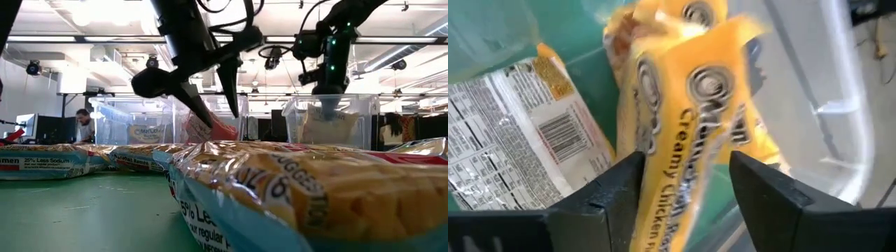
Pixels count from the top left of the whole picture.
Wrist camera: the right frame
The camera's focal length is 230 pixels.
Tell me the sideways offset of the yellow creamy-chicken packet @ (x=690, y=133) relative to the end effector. Approximately 3 mm left.
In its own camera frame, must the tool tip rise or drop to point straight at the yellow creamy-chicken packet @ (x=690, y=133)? Needs to go up.
